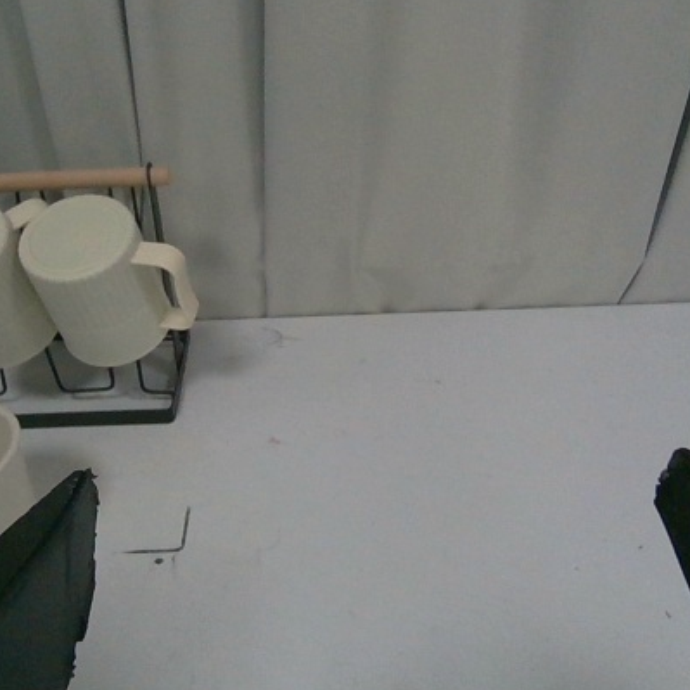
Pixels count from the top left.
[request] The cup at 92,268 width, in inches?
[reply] 3.3
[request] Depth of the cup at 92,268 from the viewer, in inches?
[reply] 16.4
